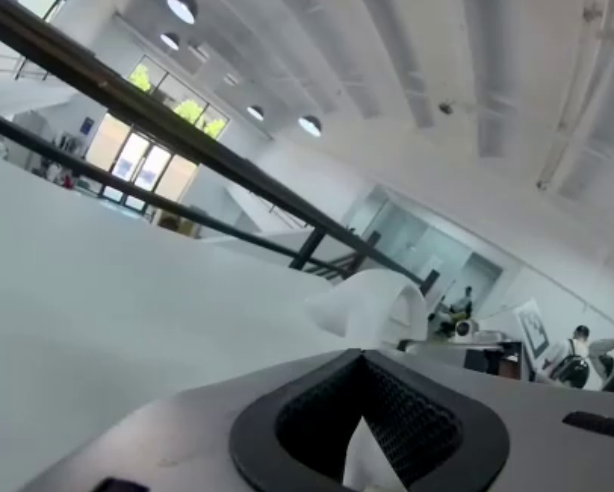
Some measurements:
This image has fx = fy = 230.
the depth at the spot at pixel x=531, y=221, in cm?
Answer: approximately 272.8cm
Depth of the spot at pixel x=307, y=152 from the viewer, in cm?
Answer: approximately 659.4cm
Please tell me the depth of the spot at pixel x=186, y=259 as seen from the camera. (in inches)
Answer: approximately 22.7in
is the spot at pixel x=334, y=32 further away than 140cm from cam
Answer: yes
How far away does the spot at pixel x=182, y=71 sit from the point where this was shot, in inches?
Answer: approximately 206.0in
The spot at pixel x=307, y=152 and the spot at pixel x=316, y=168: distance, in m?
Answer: approximately 0.772m
